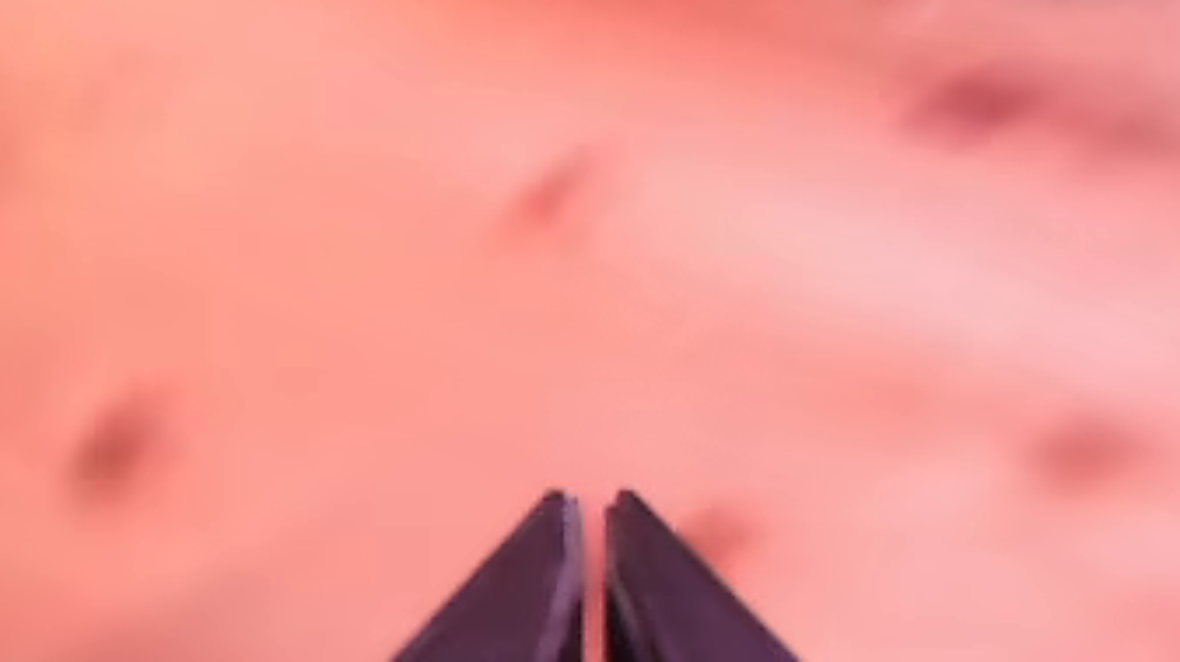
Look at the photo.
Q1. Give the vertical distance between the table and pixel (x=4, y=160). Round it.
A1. Roughly 0 centimetres.

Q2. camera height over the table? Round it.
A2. Roughly 34 centimetres.

